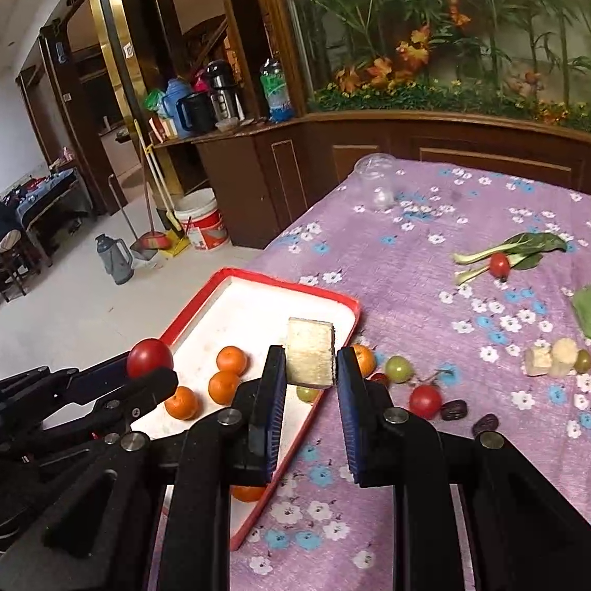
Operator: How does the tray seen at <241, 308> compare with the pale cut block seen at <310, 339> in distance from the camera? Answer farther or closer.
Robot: Farther
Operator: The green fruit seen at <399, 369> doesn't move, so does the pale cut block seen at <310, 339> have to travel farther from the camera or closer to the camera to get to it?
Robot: Farther
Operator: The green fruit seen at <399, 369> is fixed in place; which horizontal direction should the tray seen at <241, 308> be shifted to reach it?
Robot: Right
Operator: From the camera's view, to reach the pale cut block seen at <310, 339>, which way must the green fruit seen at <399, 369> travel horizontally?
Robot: Left
